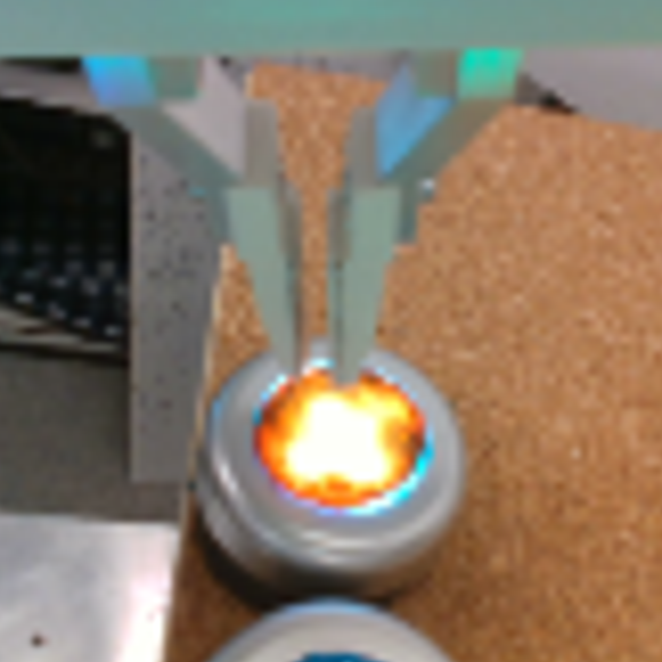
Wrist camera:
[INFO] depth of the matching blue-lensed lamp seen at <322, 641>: 18 centimetres
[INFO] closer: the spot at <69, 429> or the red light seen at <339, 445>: the red light seen at <339, 445>
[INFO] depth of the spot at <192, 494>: 24 centimetres
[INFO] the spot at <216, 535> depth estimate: 21 centimetres
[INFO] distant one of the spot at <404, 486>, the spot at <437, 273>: the spot at <437, 273>
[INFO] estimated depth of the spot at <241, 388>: 22 centimetres
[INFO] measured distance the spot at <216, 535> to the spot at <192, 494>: 3 centimetres
